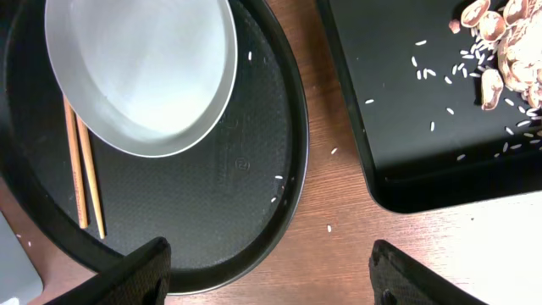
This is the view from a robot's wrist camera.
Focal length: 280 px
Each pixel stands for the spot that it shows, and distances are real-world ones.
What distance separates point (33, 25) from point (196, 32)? About 7.2 inches
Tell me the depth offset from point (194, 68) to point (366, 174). About -1.7 inches
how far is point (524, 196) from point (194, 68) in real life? About 11.2 inches
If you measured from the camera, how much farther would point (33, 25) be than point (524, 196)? About 2.7 inches
